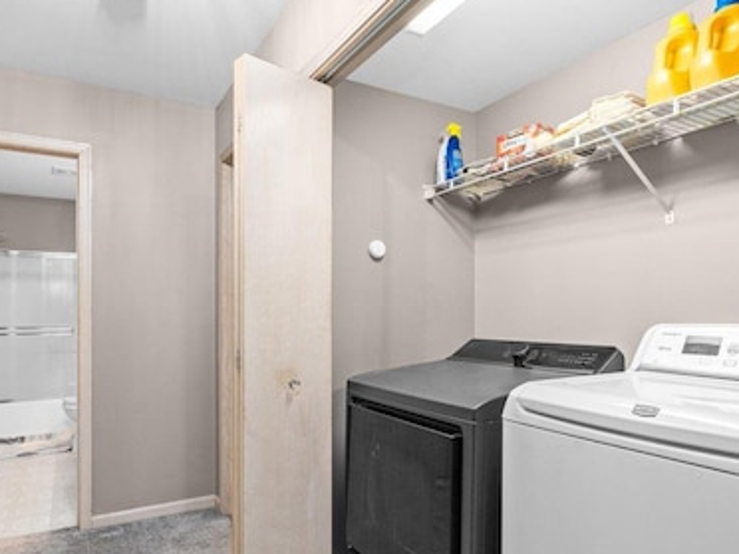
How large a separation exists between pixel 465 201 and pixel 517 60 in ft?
2.08

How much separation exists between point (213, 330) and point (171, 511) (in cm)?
104

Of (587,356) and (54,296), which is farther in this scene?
(54,296)

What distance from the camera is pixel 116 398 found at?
2.65 meters

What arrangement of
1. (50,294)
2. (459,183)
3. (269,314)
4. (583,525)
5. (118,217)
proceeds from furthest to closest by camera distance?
(50,294) > (118,217) > (459,183) > (269,314) > (583,525)

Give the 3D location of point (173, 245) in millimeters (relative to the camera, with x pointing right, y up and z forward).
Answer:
(-1106, 168, 2876)

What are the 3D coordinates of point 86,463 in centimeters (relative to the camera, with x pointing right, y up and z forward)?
(-146, -96, 252)

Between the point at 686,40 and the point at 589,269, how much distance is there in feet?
2.60

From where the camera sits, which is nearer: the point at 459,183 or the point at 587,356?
the point at 587,356

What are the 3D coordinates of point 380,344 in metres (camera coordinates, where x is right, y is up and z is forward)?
(0.04, -0.31, 2.29)

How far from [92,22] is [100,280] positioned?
121 cm

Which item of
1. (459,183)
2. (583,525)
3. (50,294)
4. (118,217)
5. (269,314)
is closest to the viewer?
(583,525)

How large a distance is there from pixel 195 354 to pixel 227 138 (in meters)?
1.22

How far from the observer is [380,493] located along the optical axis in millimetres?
1583

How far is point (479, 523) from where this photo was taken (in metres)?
1.28

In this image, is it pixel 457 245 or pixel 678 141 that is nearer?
pixel 678 141

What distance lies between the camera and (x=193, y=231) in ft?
9.63

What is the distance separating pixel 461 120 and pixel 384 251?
2.76 ft

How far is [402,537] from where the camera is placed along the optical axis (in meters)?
1.48

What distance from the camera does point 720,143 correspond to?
1732 millimetres

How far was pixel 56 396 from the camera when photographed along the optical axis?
191 inches

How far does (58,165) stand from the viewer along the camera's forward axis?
3785 mm

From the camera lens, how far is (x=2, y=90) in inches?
97.7
